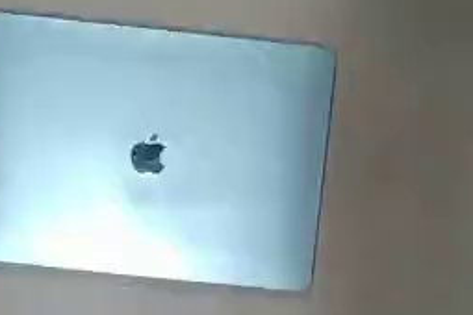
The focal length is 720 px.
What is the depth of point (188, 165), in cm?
62.7
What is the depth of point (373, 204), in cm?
63.6
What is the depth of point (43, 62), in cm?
61.6
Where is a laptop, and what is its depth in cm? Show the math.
Position in the image: (140, 151)
Opposite edges: (134, 274), (160, 29)
Size in pixels = sqrt((160 - 134)**2 + (274 - 29)**2) = 246 px
Physical size ~ 21.3 cm
Depth = focal length * physical size / size in pixels = 720 * 21.3 / 246 = 62.3 cm
